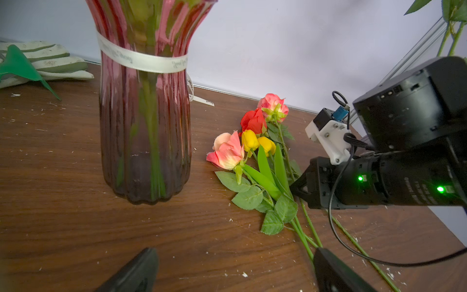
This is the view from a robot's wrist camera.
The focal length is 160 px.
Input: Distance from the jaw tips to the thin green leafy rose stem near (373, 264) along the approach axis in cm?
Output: around 11.5 cm
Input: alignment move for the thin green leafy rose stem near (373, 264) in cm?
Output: right: 24.6 cm; down: 19.5 cm
